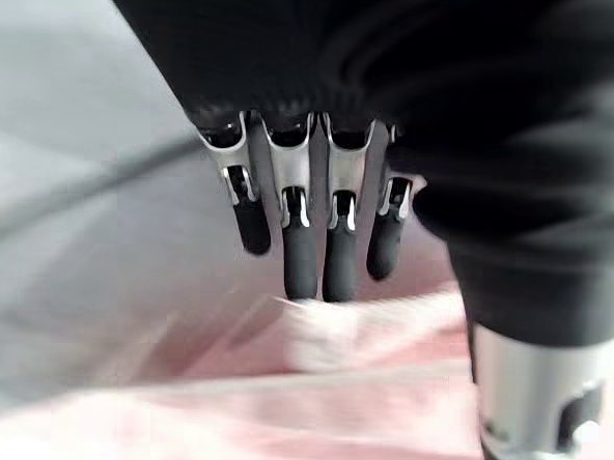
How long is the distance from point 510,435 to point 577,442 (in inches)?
0.61

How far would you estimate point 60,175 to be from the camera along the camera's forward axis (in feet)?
0.535

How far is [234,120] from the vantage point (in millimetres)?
104

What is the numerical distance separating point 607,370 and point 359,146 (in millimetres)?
96

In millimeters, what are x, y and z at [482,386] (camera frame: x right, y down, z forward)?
(50, 45, 89)

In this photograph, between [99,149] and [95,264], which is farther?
[95,264]

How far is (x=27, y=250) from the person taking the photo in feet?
0.639

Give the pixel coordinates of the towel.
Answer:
[295,413]

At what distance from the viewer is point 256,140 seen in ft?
0.473

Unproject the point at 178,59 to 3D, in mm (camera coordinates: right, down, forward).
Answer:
(-27, -37, 74)

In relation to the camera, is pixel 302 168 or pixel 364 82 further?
pixel 302 168

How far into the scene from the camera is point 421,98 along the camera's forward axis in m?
0.058

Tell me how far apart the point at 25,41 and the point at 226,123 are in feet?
0.313

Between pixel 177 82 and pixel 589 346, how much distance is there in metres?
0.108

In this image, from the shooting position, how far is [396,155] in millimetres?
72

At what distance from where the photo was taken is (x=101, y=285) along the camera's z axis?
0.208 metres

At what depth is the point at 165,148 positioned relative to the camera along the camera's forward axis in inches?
6.02

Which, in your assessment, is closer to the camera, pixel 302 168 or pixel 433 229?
pixel 433 229
